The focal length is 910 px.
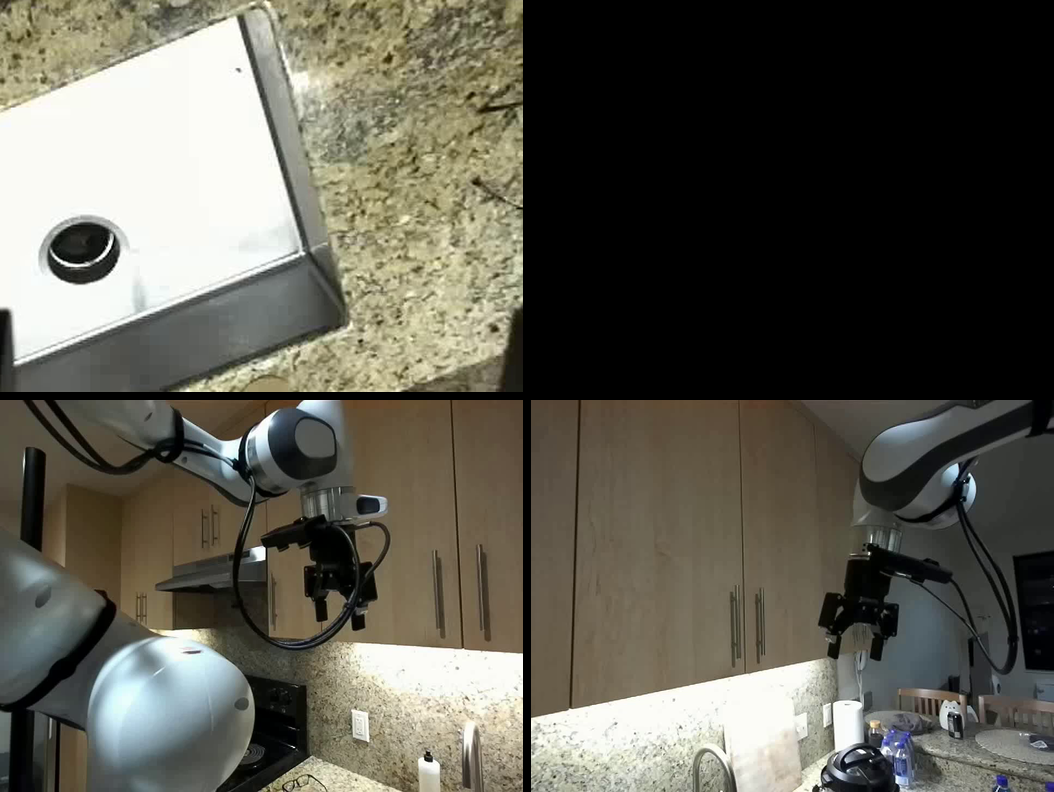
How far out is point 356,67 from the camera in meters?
0.893

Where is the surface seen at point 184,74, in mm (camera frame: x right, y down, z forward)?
(-85, -132, 1002)

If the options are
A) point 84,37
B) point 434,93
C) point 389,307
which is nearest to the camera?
point 84,37

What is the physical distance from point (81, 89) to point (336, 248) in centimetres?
32.4

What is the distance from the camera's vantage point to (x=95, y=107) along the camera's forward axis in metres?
1.000

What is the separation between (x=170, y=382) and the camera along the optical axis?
103.7 cm

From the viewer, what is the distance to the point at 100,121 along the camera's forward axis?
1.011m

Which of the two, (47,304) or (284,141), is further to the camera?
(47,304)

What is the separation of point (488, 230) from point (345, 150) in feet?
0.672

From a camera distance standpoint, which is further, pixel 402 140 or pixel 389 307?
pixel 389 307

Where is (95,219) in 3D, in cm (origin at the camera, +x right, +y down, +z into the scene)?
(-20.1, 2.8, 107.9)

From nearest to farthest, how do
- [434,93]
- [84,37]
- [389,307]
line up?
1. [84,37]
2. [434,93]
3. [389,307]

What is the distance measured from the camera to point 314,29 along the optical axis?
86.1cm

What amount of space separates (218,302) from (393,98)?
0.356 metres

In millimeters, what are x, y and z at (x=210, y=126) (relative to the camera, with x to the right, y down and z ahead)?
(-59, -78, 1044)

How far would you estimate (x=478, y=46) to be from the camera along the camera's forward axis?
0.922m

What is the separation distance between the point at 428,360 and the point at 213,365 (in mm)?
253

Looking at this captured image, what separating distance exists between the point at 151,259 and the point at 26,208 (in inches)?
6.84

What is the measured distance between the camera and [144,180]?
1.066 m

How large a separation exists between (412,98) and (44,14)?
36.7cm

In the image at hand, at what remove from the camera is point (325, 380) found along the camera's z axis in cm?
107.2

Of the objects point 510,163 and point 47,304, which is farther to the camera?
point 47,304

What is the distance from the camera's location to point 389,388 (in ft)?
3.624
